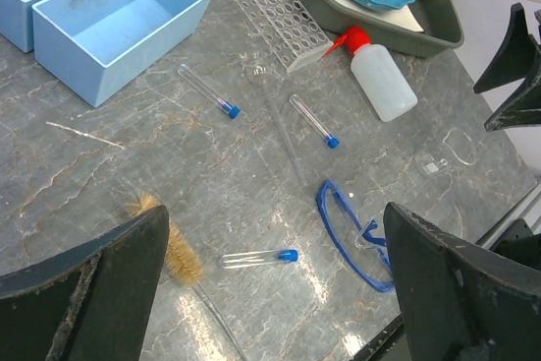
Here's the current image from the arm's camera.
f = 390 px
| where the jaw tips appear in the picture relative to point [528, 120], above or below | below |
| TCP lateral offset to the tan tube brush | 8.3 cm left |
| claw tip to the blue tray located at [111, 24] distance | 36.0 cm |
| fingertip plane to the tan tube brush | 6.7 cm |
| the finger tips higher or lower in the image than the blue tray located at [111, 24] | lower |
